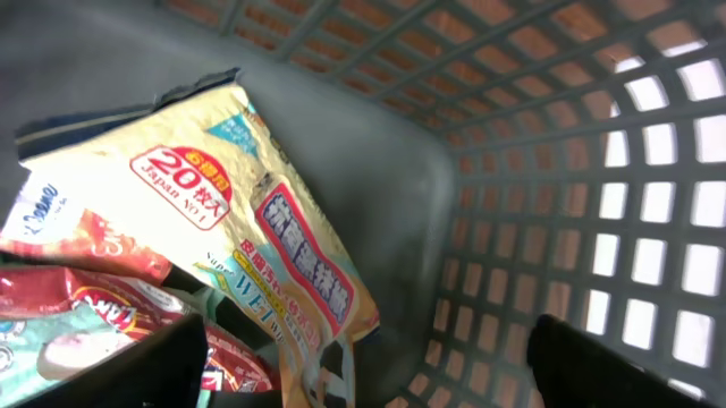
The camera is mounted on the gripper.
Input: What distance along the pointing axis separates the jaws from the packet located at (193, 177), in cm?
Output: 7.2 cm
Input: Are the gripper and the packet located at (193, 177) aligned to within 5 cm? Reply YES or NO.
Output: NO
